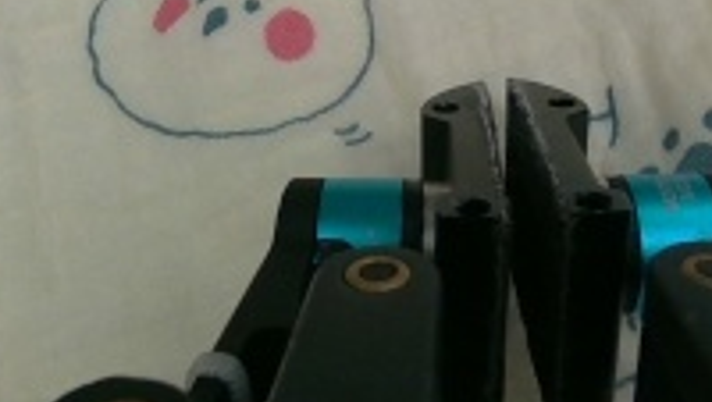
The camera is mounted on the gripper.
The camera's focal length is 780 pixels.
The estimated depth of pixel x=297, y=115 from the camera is 10.1 cm.
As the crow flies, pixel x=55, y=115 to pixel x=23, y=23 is 1.9 cm.
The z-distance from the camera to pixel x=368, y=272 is 7.1 cm.
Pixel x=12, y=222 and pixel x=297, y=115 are 4.0 cm apart.
